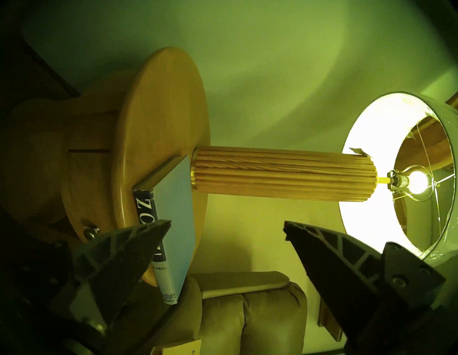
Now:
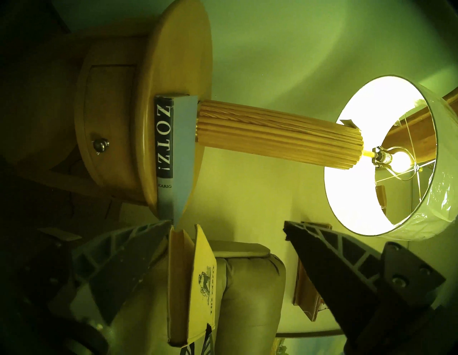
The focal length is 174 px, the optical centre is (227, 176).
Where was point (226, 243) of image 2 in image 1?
[242, 274]
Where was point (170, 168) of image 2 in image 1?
[162, 253]
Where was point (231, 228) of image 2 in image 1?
[248, 254]
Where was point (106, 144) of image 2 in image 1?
[96, 231]
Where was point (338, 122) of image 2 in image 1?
[345, 151]
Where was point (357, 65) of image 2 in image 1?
[361, 78]
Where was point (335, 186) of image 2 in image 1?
[351, 212]
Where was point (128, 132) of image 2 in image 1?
[114, 220]
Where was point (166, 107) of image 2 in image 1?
[146, 200]
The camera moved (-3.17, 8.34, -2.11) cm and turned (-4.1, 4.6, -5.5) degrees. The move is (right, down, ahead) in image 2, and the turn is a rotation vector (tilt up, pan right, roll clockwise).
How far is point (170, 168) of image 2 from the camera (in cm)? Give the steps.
Same point in image 1: (162, 253)
Lens distortion: small
With the camera's turn undone = (162, 253) rotated by (4.1, -4.6, 5.5) degrees = (141, 234)
Disparity in y = 234 - 168 = 66 px
Pixels from centre = 234 - 176 = 58 px
Depth = (focal length * move down - pixels from centre * move ahead) / disparity = (174 * 8.34 - 58 * (-2.11)) / 66 = (1451.16 - (-122.38)) / 66 = 1573.54 / 66 = 23.8 cm
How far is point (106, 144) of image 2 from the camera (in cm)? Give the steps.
Same point in image 1: (96, 231)
Lens distortion: too large to triangulate
Depth ~ 21.9 cm
